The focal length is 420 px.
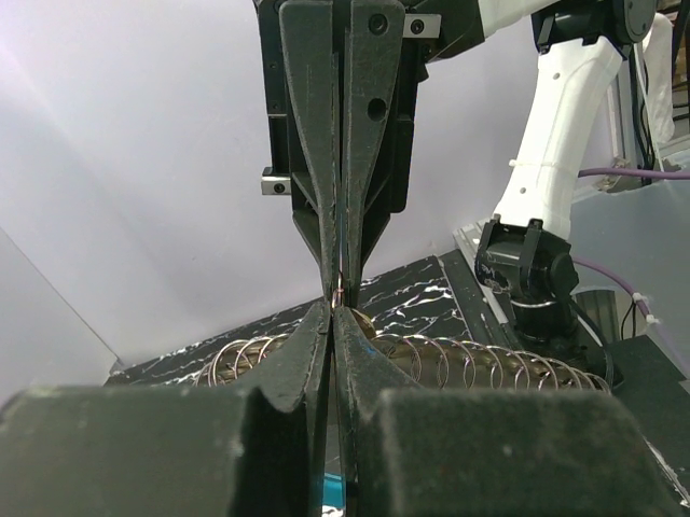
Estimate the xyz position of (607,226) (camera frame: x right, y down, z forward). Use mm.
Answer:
(393, -51, 607)

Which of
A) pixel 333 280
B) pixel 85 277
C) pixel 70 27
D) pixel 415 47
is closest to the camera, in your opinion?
pixel 333 280

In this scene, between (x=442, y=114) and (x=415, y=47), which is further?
(x=442, y=114)

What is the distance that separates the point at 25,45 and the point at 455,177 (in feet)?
2.180

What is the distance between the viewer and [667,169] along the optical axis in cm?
65.2

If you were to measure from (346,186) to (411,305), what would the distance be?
1.629 feet

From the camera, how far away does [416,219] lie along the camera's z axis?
74.4 cm

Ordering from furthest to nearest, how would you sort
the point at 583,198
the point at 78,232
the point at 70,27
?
the point at 78,232
the point at 583,198
the point at 70,27

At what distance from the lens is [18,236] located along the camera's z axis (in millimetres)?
756

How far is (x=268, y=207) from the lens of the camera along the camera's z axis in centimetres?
71.3

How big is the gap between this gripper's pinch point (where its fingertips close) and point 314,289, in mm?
651

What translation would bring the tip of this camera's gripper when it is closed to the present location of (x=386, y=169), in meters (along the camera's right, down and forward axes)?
(0.026, -0.063, 0.055)

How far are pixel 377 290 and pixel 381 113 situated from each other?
0.556 meters

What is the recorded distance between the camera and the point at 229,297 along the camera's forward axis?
81.1cm

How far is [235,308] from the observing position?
823 mm

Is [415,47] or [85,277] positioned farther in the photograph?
[85,277]

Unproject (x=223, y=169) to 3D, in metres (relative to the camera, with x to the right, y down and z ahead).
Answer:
(-0.182, -0.148, 0.677)

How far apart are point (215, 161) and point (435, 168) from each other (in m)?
0.356

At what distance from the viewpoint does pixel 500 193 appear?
0.716 metres

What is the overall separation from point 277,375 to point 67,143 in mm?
737

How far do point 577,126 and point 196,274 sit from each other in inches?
25.16

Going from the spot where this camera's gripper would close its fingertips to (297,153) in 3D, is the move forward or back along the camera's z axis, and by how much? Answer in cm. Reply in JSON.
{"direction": "forward", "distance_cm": 5.3}

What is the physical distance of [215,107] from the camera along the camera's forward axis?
2.055 ft

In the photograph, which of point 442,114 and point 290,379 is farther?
point 442,114

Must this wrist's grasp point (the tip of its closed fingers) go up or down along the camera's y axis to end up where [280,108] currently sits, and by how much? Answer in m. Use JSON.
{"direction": "up", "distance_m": 0.090}

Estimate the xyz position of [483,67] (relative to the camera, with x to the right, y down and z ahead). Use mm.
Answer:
(214, -285, 613)

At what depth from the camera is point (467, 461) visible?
0.099ft
